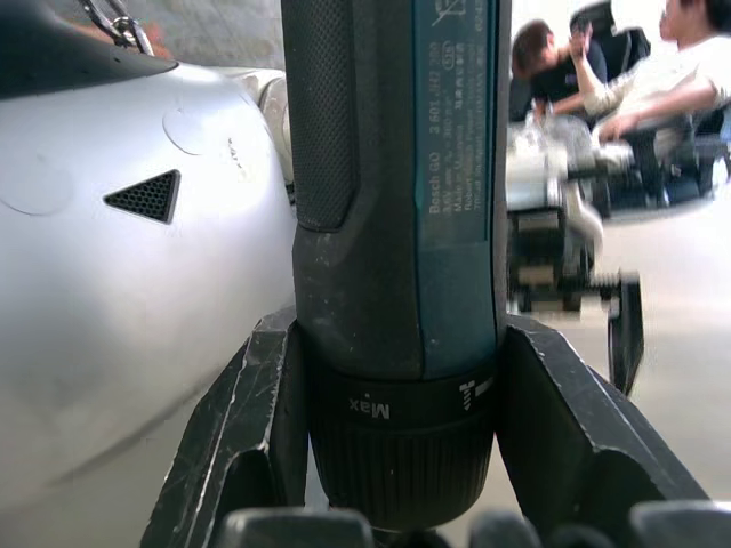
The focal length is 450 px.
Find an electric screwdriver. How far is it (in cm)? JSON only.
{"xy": [396, 82], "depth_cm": 6.0}
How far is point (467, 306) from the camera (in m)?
0.07
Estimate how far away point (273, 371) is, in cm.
6.9
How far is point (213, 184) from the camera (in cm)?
17.8
